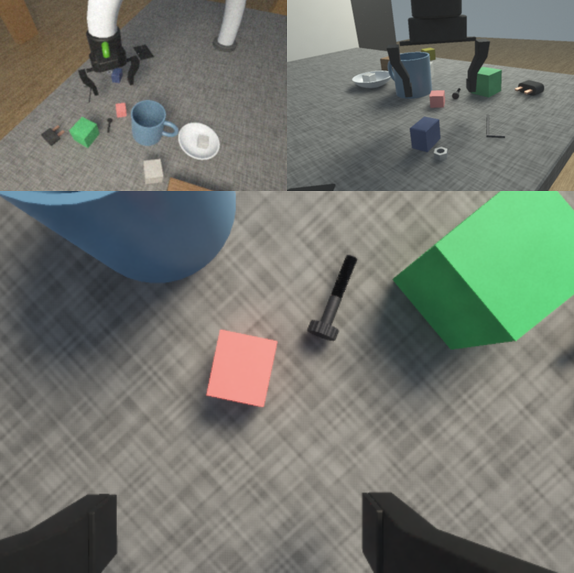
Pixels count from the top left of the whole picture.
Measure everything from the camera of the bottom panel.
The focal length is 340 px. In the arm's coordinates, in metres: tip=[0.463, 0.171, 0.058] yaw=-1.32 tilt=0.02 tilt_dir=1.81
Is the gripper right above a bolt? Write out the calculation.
Bolt: at (333, 303)
Where the gripper would land: (247, 483)
Error right in the image ≈ 0.042 m
Error up in the image ≈ 0.087 m
Image right, in the arm's axes = (cos(yaw), sin(yaw)) = (cos(-1.32), sin(-1.32)) = (0.248, -0.969)
Image up, in the arm's axes = (-sin(yaw), cos(yaw)) = (0.969, 0.248)
Move = error right × image right + error up × image up = 0.042 × (0.248, -0.969) + 0.087 × (0.969, 0.248) = (0.095, -0.019) m
Goal = tip + move = (0.463, 0.171) + (0.095, -0.019) = (0.558, 0.152) m
Distance to move = √(0.095² + (-0.019)²) = 0.097 m
Lined up (within 0.02 m)? 0.097 ≥ 0.02, so no
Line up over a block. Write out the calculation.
Block: at (241, 367)
Where the gripper would land: (247, 483)
Error right in the image ≈ -0.001 m
Error up in the image ≈ 0.058 m
Image right, in the arm's axes = (cos(yaw), sin(yaw)) = (cos(-1.32), sin(-1.32)) = (0.248, -0.969)
Image up, in the arm's axes = (-sin(yaw), cos(yaw)) = (0.969, 0.248)
Move = error right × image right + error up × image up = -0.001 × (0.248, -0.969) + 0.058 × (0.969, 0.248) = (0.056, 0.015) m
Goal = tip + move = (0.463, 0.171) + (0.056, 0.015) = (0.519, 0.186) m
Distance to move = √(0.056² + 0.015²) = 0.058 m
Lined up before the move (within 0.02 m)? 0.058 ≥ 0.02, so no
